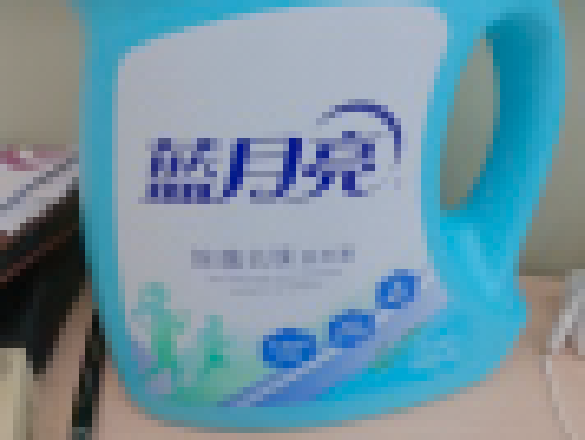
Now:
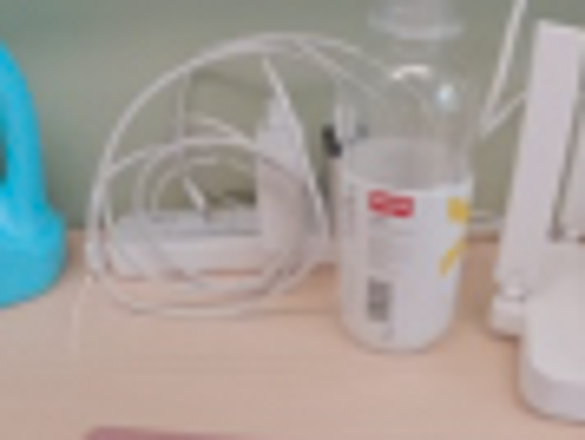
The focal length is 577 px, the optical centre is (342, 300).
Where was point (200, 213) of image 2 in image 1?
out of view
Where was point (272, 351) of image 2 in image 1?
out of view
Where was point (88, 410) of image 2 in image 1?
out of view
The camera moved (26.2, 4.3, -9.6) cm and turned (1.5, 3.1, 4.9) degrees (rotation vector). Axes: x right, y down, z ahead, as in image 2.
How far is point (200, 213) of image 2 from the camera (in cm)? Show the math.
Match in image 1: out of view, so can't triangulate
Depth by eye ≈ 38.4 cm
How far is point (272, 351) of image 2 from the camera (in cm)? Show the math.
Match in image 1: out of view, so can't triangulate
Depth by eye ≈ 32.2 cm
